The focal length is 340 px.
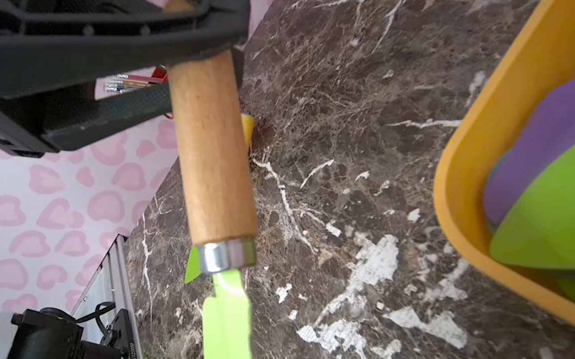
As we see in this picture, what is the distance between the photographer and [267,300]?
308mm

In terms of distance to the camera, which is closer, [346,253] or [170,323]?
[346,253]

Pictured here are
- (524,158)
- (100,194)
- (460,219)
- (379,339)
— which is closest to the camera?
(460,219)

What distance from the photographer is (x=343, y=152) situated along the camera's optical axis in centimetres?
33.5

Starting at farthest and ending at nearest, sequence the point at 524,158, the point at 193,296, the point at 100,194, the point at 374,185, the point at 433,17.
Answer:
the point at 100,194 → the point at 193,296 → the point at 433,17 → the point at 374,185 → the point at 524,158

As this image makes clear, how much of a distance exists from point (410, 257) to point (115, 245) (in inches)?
23.98

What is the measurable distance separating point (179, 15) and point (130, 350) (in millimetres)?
438

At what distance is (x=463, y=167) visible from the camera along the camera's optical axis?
18.6 centimetres

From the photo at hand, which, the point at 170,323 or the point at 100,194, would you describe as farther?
the point at 100,194

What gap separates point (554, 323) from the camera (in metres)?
0.18

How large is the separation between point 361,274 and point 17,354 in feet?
1.18

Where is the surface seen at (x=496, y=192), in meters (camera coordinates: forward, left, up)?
(0.192, -0.107, -0.008)

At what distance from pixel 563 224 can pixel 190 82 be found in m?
0.17

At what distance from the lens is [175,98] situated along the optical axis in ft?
0.38

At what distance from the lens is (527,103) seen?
0.20 meters

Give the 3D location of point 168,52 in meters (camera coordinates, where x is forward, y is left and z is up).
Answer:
(0.114, 0.041, 0.040)

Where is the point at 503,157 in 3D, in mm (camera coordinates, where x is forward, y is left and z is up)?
(196, -112, 10)

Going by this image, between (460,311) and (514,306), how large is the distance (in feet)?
0.09

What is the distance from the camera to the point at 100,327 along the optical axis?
47.4 cm

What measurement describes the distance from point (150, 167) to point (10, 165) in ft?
0.79

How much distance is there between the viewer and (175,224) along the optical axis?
0.51 metres

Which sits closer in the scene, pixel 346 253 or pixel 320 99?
pixel 346 253

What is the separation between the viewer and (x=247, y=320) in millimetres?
83
